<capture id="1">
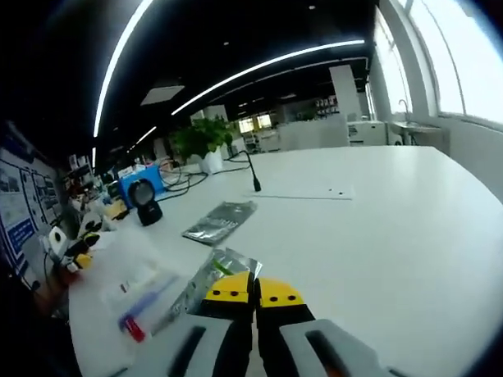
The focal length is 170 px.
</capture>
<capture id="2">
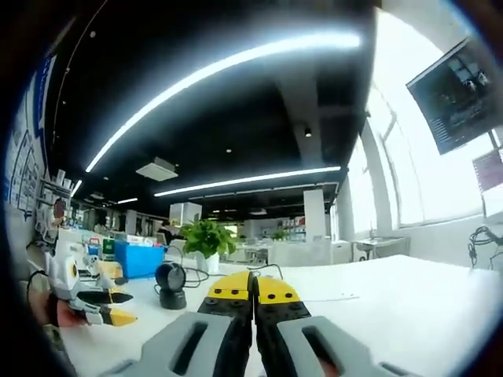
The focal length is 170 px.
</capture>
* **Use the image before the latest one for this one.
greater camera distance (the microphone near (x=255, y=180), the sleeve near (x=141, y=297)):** The microphone
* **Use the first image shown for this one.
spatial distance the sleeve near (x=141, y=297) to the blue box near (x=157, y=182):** 71.1 cm
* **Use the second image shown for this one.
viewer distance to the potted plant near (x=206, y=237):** 85.5 cm
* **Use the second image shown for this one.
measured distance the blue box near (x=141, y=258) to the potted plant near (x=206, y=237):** 37.8 cm
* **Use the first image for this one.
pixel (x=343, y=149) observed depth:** 74.7 cm
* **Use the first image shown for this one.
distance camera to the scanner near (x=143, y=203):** 44.9 cm
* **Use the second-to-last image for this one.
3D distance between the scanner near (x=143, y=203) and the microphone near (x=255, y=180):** 34.2 cm
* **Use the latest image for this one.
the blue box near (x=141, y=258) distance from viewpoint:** 55.2 cm
